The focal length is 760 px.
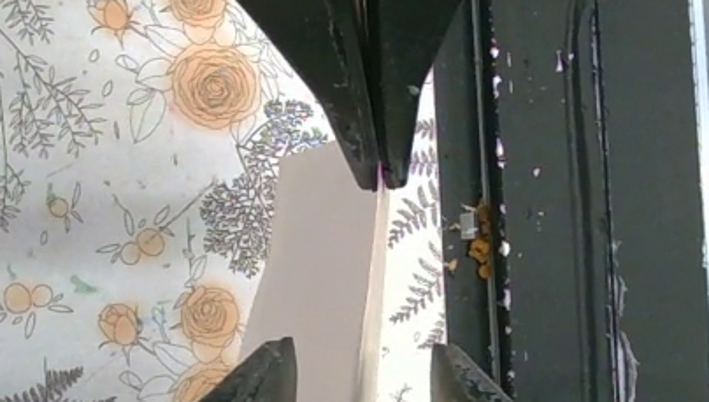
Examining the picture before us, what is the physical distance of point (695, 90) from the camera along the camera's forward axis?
41.5 centimetres

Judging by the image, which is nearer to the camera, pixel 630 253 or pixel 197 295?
pixel 197 295

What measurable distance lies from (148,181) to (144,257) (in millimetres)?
34

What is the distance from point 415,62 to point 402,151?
3.0 centimetres

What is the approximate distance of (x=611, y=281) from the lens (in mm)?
393

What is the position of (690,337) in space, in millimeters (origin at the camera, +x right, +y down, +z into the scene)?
(183, 75, 401)

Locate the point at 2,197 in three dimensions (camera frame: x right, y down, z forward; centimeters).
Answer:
(-15.2, -0.1, 32.8)

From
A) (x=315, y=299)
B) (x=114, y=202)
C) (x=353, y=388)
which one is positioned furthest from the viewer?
(x=114, y=202)

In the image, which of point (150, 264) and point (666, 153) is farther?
point (666, 153)

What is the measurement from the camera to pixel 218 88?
0.355 metres

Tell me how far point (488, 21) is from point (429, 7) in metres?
0.289

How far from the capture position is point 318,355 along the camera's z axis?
0.649 ft

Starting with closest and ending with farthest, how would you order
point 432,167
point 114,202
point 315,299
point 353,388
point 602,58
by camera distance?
1. point 353,388
2. point 315,299
3. point 114,202
4. point 432,167
5. point 602,58

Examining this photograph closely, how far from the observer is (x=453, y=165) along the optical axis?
0.388m

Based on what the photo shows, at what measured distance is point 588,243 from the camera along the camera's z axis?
39.3 centimetres

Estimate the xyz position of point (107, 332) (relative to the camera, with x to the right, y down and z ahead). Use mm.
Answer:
(-109, 59, 333)

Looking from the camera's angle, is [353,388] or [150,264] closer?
[353,388]

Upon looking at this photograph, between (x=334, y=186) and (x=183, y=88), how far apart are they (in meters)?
0.153

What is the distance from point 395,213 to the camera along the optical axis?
370 mm

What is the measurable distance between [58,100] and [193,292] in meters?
0.103

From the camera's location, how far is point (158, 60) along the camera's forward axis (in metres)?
0.350

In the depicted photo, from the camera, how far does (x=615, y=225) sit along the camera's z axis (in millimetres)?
396

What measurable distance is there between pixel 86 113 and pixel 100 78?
0.017 meters
